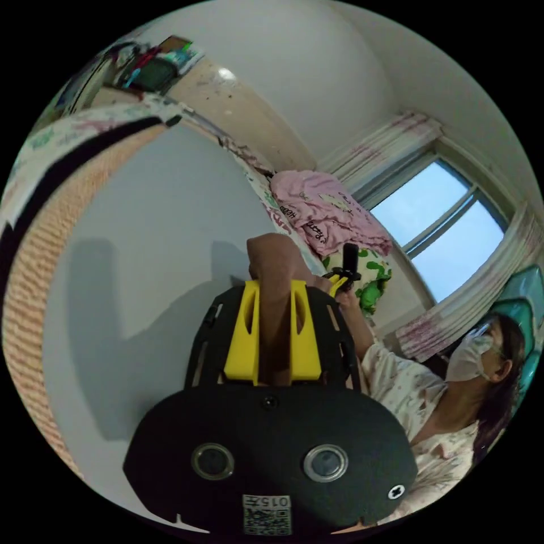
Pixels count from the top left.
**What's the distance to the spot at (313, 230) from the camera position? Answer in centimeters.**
Approximately 103.0 cm.

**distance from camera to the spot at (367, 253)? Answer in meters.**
1.083 m.

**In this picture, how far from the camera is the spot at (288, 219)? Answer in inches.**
I'd say 39.7 in.

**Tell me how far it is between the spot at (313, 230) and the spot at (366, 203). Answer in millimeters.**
About 1864 mm, straight-line.

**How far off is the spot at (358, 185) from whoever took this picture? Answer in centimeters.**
182.9 cm.

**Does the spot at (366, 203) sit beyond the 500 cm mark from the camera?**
no

